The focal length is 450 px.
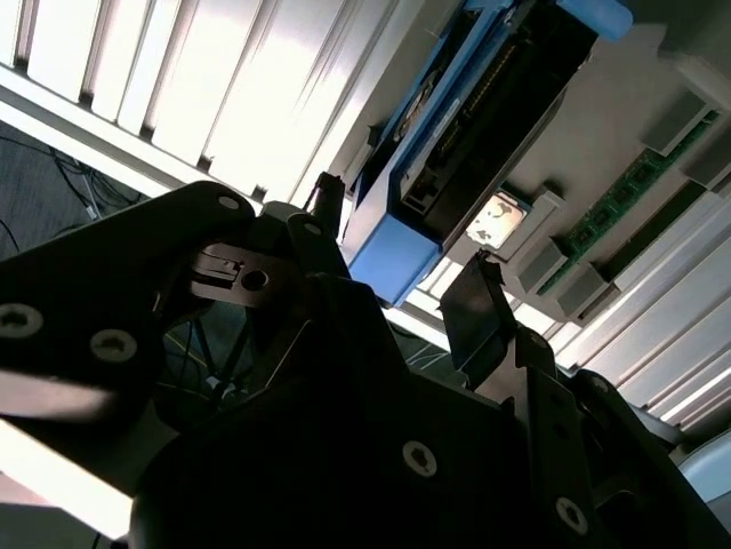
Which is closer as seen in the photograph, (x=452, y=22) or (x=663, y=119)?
(x=452, y=22)

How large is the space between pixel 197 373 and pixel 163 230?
5.035ft

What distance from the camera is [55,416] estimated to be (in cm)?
5.9

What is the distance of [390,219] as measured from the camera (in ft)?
0.44

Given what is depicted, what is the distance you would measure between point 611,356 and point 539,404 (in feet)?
1.01

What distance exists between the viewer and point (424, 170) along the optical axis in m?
0.13

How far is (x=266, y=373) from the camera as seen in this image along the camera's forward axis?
92 millimetres

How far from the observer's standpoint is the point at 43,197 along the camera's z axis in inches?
47.82

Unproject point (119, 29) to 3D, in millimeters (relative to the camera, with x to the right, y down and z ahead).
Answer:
(-140, -140, 256)

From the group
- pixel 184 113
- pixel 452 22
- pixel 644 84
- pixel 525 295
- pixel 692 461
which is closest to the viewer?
pixel 452 22

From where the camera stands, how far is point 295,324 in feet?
0.31

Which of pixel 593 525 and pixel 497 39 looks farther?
pixel 497 39

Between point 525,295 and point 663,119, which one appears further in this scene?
point 525,295

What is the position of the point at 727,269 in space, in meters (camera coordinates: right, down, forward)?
(0.250, -0.002, 0.307)

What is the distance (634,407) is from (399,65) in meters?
0.34

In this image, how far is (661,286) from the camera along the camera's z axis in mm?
317

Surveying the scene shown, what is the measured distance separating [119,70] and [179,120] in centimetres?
4.3

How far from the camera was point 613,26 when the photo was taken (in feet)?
0.33

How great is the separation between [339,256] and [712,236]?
0.993 ft

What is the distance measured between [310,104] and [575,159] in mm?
163

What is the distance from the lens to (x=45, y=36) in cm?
26.0

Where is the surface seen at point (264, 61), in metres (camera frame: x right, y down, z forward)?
(-0.058, -0.123, 0.261)

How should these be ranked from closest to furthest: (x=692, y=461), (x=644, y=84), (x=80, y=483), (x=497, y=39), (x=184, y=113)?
(x=80, y=483)
(x=497, y=39)
(x=644, y=84)
(x=184, y=113)
(x=692, y=461)
